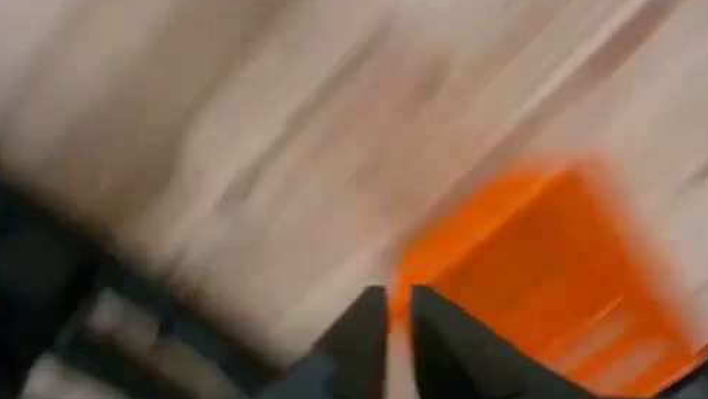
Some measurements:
The picture puts point <560, 265> at a depth of 279 mm.
The picture puts point <480, 291> at a depth of 274 mm.
The picture puts point <596, 144> at a depth of 260 mm.
The picture puts point <80, 40> at a depth of 214 mm.
The picture puts point <128, 361> at a depth of 260 mm.
The picture puts point <95, 182> at a depth of 235 mm.
